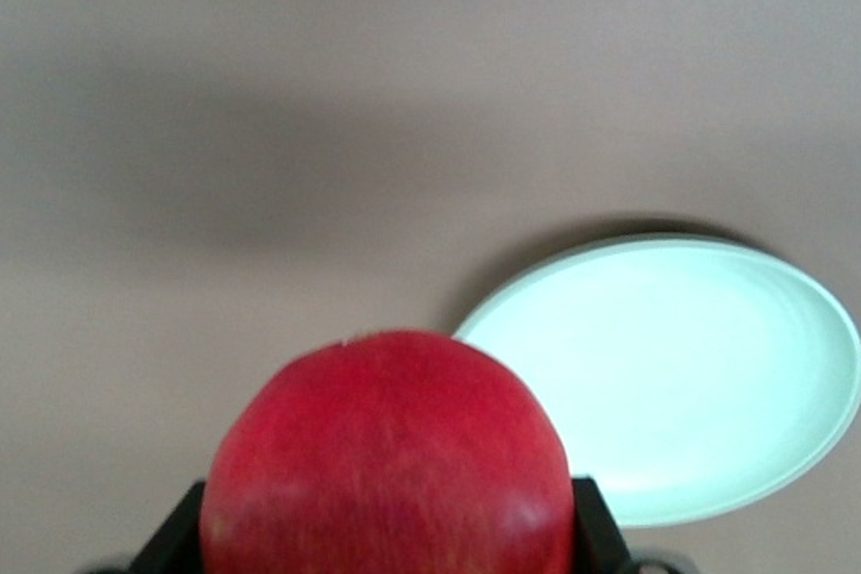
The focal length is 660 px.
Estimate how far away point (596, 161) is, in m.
0.298
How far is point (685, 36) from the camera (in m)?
0.263
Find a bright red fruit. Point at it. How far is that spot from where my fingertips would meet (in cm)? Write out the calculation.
Where the fingertips would meet: at (395, 496), depth ≈ 16.4 cm
Bright red fruit: at (388, 505), depth ≈ 10.7 cm
Ahead = object depth - fingertip depth = 10.7 - 16.4 = -5.7 cm
Right of the fingertips ≈ 0.3 cm
Down from the fingertips ≈ -1.9 cm
Total distance = sqrt(ahead^2 + right^2 + down^2) = sqrt((-5.7)^2 + 0.3^2 + (-1.9)^2) = 6.0 cm
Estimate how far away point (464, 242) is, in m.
0.330
